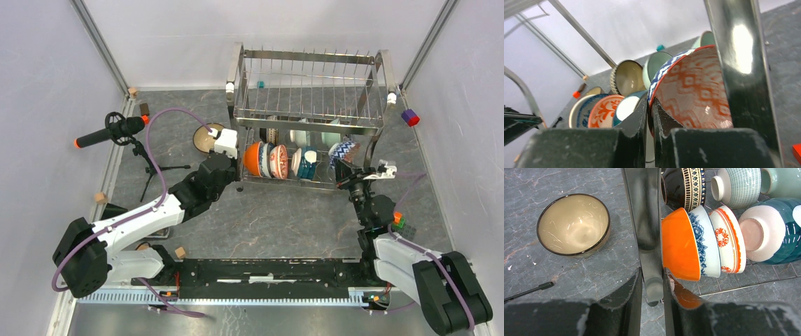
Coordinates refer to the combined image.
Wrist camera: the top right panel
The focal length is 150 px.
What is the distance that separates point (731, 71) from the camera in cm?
7.2

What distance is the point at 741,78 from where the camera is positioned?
7.1 cm

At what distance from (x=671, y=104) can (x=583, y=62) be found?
86.0 cm

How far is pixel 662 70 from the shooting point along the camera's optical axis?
0.137 metres

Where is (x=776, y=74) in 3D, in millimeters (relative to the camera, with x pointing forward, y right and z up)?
(289, 242, 20)

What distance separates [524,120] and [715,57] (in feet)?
1.143

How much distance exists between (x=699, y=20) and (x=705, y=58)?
1.495 ft

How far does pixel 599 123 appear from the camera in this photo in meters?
0.290

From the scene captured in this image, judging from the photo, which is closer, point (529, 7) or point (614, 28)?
point (529, 7)

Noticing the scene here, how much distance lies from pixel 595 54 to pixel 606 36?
0.515 ft

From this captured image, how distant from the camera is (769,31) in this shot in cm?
38.1

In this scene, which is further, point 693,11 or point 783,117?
point 693,11

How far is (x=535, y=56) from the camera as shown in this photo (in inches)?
30.76

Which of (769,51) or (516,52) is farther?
(516,52)

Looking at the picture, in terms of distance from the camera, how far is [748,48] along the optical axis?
0.216 feet

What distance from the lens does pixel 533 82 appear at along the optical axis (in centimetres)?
75.4

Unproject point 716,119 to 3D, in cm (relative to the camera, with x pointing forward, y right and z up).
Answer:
(18.2, 7.8, -4.2)
